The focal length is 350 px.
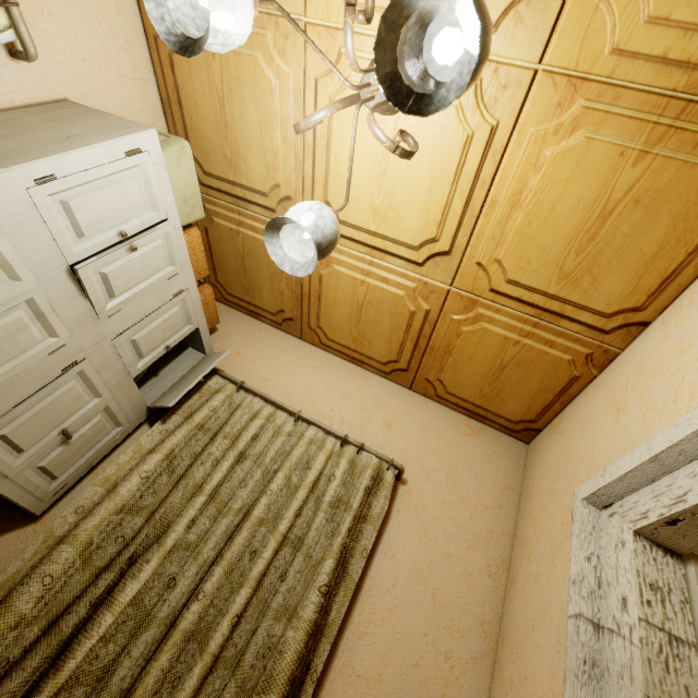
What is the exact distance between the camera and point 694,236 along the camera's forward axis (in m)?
1.15

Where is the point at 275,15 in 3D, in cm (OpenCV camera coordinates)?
(-27, -124, 130)

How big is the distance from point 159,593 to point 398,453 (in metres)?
1.24

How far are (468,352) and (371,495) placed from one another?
889 millimetres

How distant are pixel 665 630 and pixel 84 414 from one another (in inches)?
81.2

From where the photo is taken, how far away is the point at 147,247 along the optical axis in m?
1.46

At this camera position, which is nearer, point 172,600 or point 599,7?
point 599,7

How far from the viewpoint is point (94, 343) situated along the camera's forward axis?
1.44 meters

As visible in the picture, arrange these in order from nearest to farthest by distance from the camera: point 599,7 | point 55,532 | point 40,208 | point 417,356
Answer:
1. point 599,7
2. point 40,208
3. point 55,532
4. point 417,356

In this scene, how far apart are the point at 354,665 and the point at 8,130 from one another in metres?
2.27

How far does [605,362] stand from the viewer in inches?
61.3

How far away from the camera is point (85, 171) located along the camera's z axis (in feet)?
3.77

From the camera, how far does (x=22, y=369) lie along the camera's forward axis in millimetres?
1222

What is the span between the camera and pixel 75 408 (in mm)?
1468

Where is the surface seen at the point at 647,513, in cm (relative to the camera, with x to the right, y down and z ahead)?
(82, 45, 96)

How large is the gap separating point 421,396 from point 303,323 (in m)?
0.92

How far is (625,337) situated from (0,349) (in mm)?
2299

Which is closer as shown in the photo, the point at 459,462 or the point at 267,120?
the point at 267,120

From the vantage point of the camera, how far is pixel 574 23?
98 cm

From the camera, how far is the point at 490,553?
167 cm

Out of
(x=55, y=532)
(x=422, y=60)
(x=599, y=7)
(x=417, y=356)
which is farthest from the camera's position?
(x=417, y=356)

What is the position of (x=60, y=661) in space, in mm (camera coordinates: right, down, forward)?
(-967, 1047, 1170)

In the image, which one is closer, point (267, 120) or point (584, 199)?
point (584, 199)
